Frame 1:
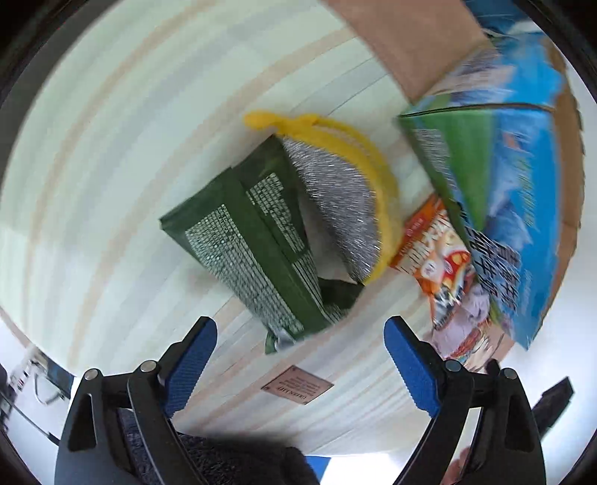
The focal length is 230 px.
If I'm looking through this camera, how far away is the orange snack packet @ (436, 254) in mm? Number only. 145
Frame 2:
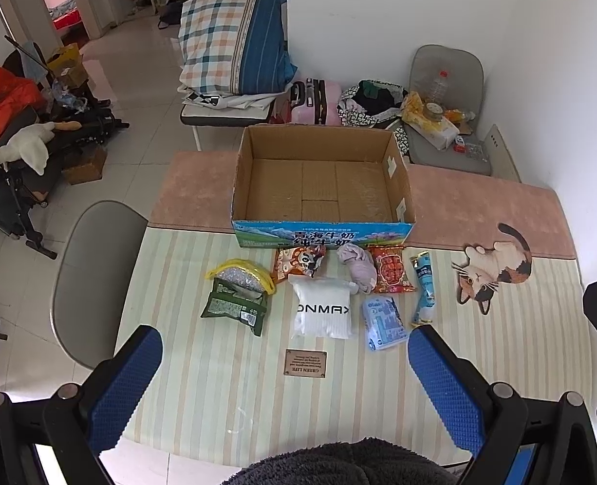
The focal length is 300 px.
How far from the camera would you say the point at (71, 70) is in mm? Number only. 1237
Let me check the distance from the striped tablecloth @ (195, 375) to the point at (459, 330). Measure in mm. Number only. 491
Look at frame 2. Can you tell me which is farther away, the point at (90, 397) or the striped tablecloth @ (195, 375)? striped tablecloth @ (195, 375)
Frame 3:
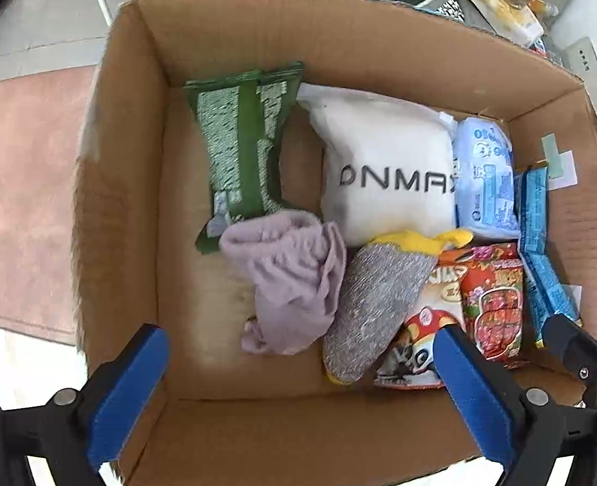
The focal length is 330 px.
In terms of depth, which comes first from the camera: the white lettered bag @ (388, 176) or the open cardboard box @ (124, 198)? open cardboard box
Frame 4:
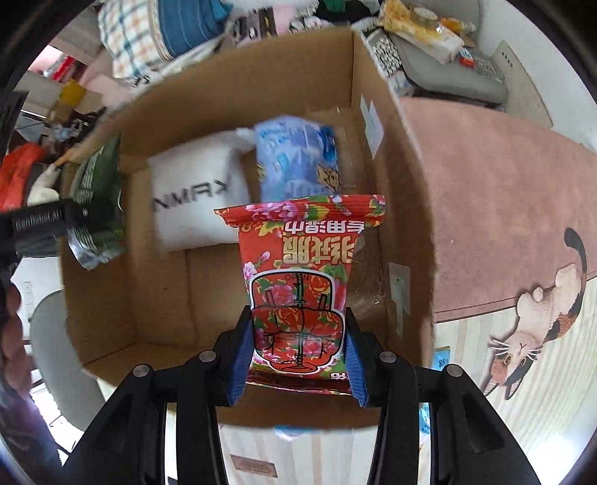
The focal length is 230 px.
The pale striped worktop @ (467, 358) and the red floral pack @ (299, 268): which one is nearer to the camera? red floral pack
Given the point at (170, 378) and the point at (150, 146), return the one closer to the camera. point at (170, 378)
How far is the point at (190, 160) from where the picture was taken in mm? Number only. 164
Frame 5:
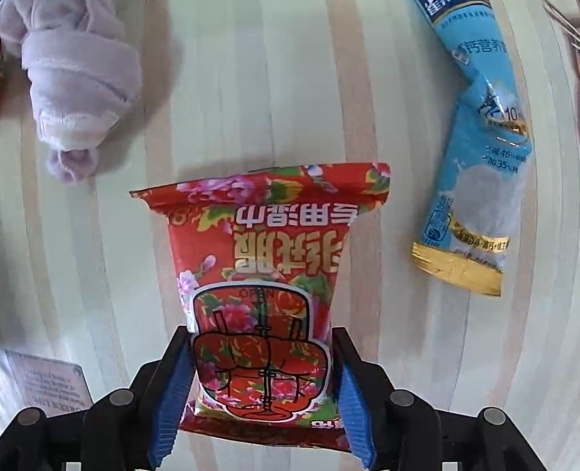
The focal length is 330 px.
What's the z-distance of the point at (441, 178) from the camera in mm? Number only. 128
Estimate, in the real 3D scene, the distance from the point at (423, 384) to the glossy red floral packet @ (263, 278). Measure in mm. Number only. 111
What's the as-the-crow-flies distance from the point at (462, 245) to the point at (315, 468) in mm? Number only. 143
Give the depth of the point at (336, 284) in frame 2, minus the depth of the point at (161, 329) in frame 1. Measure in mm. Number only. 373
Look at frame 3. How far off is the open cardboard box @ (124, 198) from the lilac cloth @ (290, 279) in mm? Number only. 95
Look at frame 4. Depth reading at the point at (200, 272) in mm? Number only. 215
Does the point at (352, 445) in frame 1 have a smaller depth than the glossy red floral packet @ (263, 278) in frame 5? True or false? false
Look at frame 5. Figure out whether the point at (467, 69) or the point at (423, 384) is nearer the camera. point at (467, 69)
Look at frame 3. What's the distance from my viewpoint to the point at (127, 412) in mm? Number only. 78
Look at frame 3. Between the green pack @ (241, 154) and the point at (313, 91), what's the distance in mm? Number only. 68
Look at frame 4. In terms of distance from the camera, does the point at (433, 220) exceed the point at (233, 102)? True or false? false
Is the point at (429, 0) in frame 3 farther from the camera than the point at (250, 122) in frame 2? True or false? false
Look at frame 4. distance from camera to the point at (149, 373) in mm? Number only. 62
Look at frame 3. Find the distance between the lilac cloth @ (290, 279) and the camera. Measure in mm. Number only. 158
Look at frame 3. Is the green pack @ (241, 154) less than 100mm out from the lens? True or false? false
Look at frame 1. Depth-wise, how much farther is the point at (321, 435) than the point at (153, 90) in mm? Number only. 157
